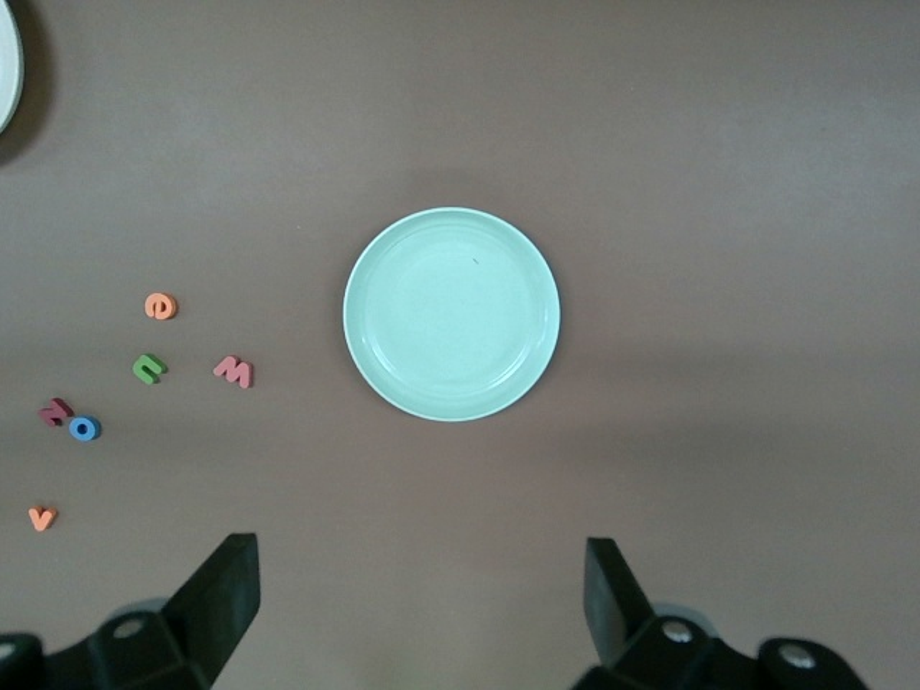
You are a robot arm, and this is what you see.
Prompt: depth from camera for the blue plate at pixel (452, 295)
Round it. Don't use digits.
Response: Twenty-one inches

